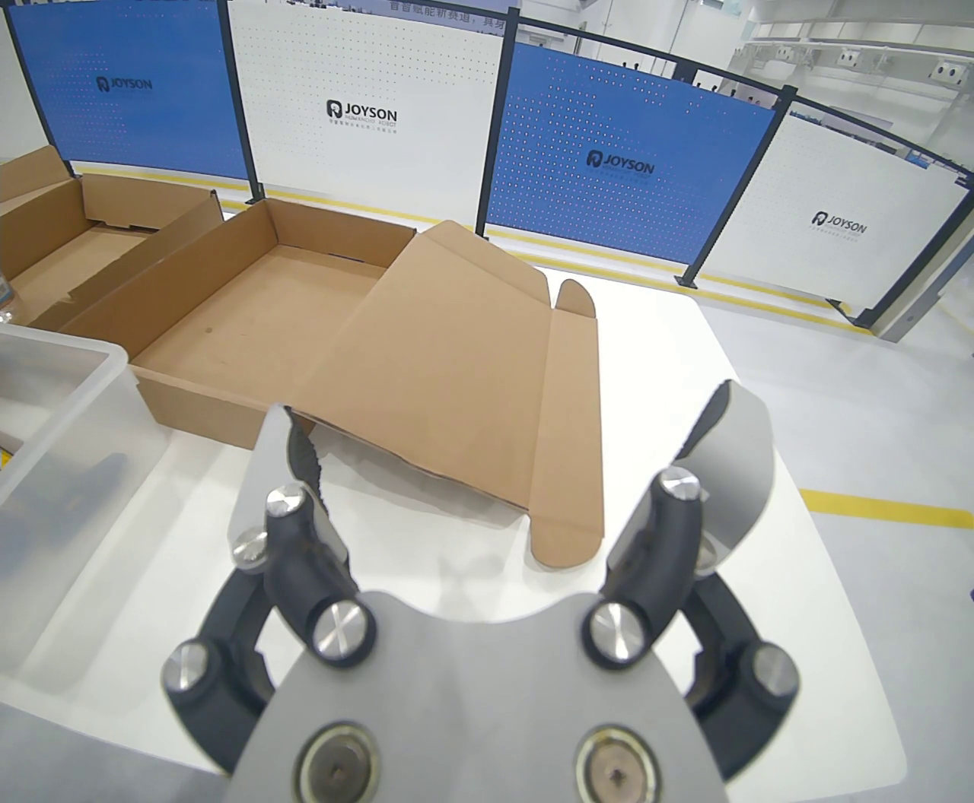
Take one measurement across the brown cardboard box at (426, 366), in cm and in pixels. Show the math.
Physical size ≈ 48.4 cm
Endpoints: (154, 266), (600, 430)
Size in the image = √((600 − 154)² + (430 − 266)²) = 475 px
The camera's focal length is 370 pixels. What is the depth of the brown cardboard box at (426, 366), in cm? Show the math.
Depth = focal length × physical size / size in the image = 370 × 48.4 / 475 = 37.7 cm
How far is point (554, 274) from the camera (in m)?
0.569
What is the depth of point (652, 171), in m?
2.065
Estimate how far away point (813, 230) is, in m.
2.167
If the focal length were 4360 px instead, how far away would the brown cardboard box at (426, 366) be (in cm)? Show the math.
Depth = focal length × physical size / size in the image = 4360 × 48.4 / 475 = 444.3 cm
